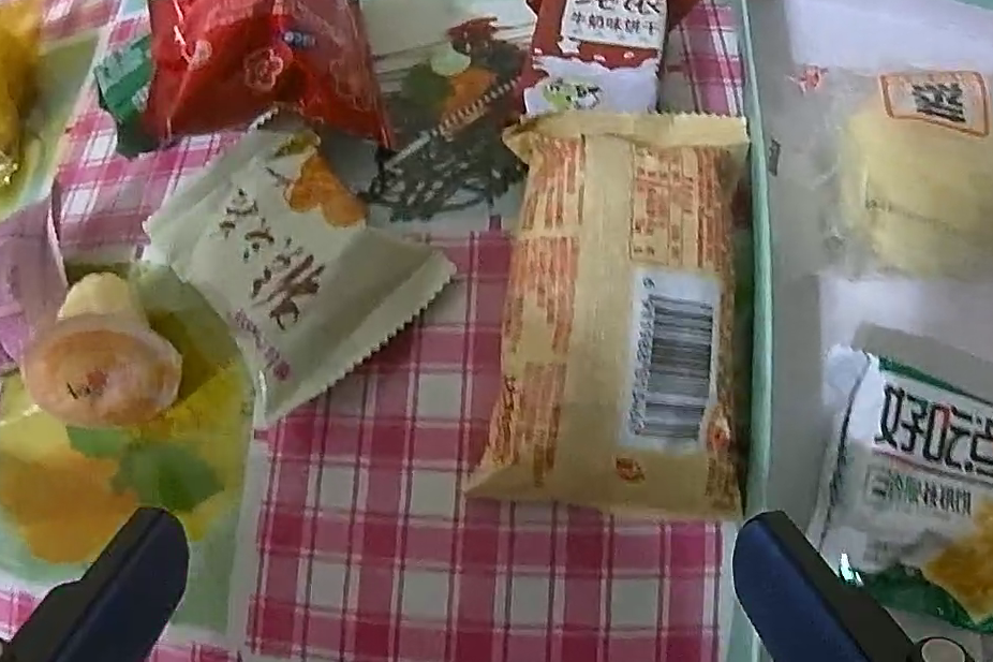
To grasp the tan biscuit packet at column 620, row 314, the gripper must open about 6 cm.
Between the cream packet at column 297, row 262 and the round pastry at column 100, row 357, the distance is 6 cm.
From where the picture was taken, the green-white packet at column 936, row 476 is about 12 cm away.
Relative to the camera, the cream packet at column 297, row 262 sits at a depth of 17 cm.
Of the red-white packet at column 599, row 24 and the white tray, the shallower in depth is the white tray.
